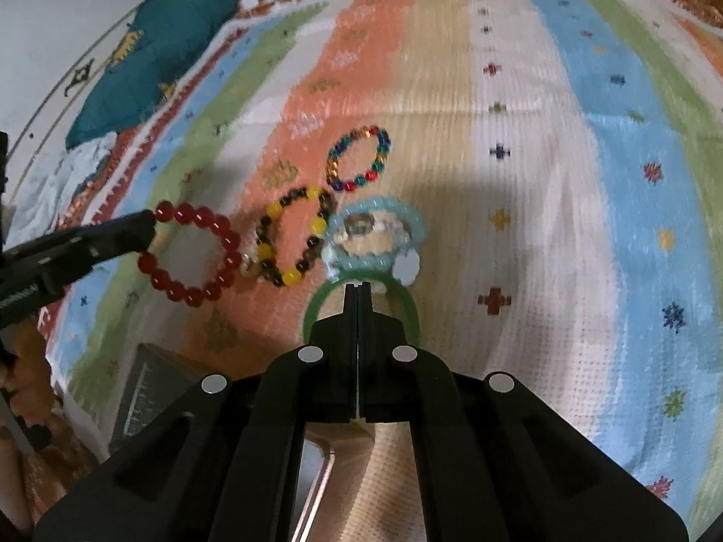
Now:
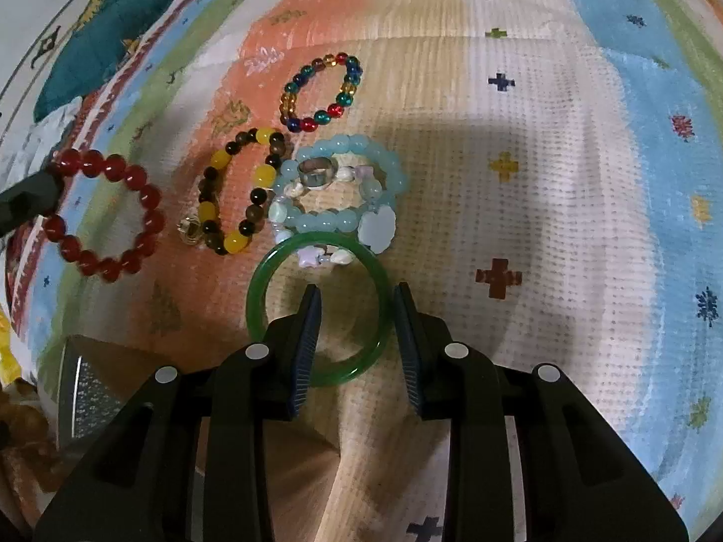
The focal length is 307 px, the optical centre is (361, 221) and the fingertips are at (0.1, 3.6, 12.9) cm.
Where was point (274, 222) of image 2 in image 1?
[327, 262]
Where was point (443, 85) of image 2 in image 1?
[455, 156]
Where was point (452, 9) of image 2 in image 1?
[462, 86]
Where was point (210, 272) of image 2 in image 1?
[267, 300]
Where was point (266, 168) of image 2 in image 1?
[318, 220]
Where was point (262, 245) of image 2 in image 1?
[314, 279]
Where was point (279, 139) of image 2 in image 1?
[327, 197]
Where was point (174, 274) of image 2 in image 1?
[233, 301]
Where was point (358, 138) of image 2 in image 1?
[390, 198]
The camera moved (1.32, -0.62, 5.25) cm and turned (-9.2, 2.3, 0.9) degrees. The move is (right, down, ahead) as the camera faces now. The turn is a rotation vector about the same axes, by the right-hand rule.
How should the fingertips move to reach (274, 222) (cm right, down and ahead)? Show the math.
In image 1: (327, 262)
Lens distortion: small
Without the rotation = (327, 262) rotated by (9.2, -2.3, -0.9) degrees = (315, 213)
Shift in x = 315 - 274 = 41 px
Pixels from centre = 315 - 361 = -46 px
Depth = (focal length · move right - pixels from centre · move ahead) / shift = (307 · 1.32 - (-46) · 5.25) / 41 = (405.24 - (-241.5)) / 41 = 646.74 / 41 = 15.8 cm
Right of the camera = (x - centre x) · depth / focal length = (274 - 361) · 15.8 / 307 = -4.5 cm
Down from the camera = (y - centre y) · depth / focal length = (222 - 221) · 15.8 / 307 = 0.1 cm
From the fingertips = (right, down, depth) - fingertips = (-4.5, 0.1, 15.8) - (0.1, 3.6, 12.9) = (-4.6, -3.5, 2.9) cm
Would the fingertips close on that exact spot? no
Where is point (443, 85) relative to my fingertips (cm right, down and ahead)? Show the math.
In image 1: (455, 156)
Lens distortion: too large to triangulate
Depth ≈ 16.8 cm
Right of the camera ≈ 5.0 cm
Down from the camera ≈ -8.3 cm
From the fingertips = (right, down, depth) - fingertips = (5.0, -8.3, 16.8) - (0.1, 3.6, 12.9) = (4.9, -11.9, 3.9) cm
Would the fingertips close on that exact spot? no
